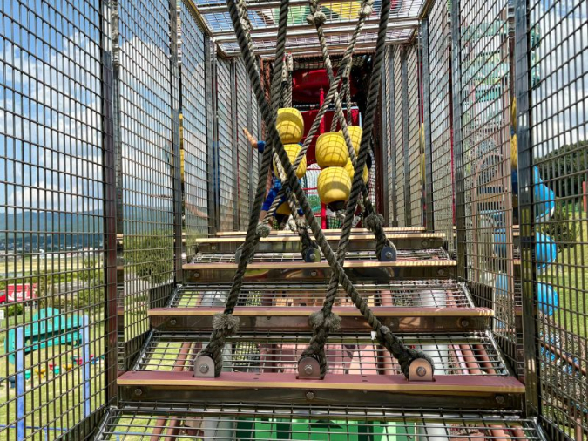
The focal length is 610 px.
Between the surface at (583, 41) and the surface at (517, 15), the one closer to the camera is the surface at (583, 41).
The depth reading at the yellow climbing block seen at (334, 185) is 3.95m.
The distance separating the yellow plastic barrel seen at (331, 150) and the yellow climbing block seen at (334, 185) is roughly 0.26m.
